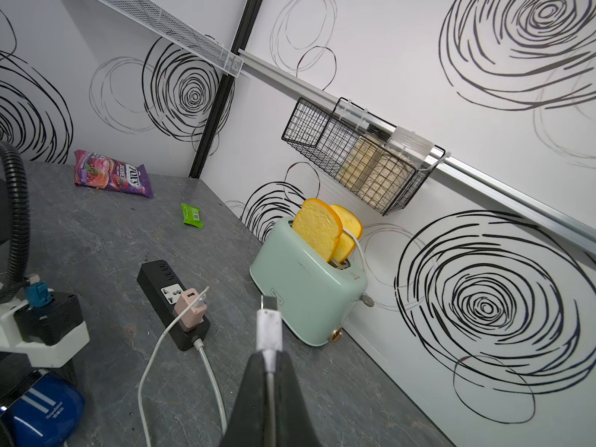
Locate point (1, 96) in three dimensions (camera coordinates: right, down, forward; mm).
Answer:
(-634, -255, 460)

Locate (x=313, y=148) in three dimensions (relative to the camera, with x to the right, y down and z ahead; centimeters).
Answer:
(3.4, -17.6, 63.6)

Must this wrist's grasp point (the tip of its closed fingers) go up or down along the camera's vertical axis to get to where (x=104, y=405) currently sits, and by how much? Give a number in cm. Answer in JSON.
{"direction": "down", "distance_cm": 14.7}

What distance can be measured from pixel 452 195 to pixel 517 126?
14.2cm

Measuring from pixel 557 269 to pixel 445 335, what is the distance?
0.215 m

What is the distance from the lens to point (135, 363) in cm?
31.7

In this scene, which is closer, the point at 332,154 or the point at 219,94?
the point at 332,154

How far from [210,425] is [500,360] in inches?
21.26

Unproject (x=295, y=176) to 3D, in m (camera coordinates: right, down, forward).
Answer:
(-0.010, -0.128, 0.734)

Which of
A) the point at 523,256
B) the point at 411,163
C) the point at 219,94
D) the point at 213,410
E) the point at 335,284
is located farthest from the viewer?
the point at 219,94

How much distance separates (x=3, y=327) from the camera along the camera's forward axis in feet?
0.561

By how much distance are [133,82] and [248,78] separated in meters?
0.342

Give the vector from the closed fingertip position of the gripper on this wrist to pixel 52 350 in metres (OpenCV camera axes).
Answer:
(-0.178, 0.041, 0.076)

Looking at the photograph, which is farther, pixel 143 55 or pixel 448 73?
pixel 143 55

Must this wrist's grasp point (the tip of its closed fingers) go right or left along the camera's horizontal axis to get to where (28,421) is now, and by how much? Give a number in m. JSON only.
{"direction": "left", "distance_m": 0.237}

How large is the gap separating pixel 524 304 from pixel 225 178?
32.24 inches

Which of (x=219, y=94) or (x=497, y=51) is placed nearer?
(x=497, y=51)

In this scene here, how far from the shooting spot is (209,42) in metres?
0.684

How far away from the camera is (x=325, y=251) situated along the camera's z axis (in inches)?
19.60

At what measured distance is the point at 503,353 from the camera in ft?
1.725

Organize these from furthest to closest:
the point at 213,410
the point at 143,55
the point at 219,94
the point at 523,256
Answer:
1. the point at 219,94
2. the point at 143,55
3. the point at 523,256
4. the point at 213,410

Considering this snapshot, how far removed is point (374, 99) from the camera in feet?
1.980

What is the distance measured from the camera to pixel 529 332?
0.506 meters

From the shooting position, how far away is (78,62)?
1.734 feet

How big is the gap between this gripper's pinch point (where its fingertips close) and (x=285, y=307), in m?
0.435

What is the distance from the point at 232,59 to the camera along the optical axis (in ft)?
2.475

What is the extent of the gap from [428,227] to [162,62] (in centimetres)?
79.3
